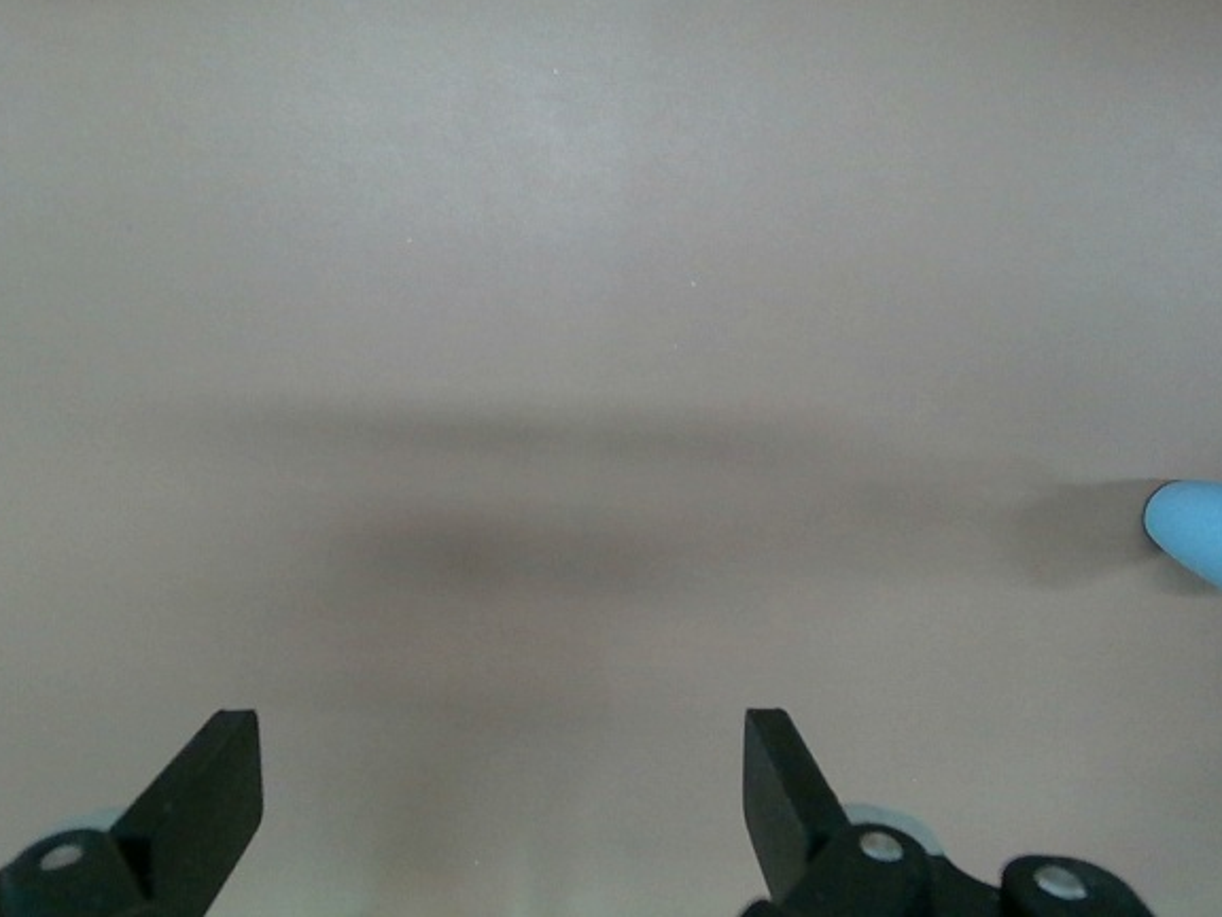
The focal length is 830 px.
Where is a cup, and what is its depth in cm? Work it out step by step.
Position in the image: (1189, 531)
Endpoints: (1184, 480), (1184, 567)
Size in the image = 567 − 480 = 87 px
Physical size ≈ 6.5 cm
Depth = focal length × physical size ÷ size in the image = 830 × 6.5 ÷ 87 = 62.0 cm
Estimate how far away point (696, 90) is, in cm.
53.0
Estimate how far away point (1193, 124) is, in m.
0.55
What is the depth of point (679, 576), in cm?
61.2
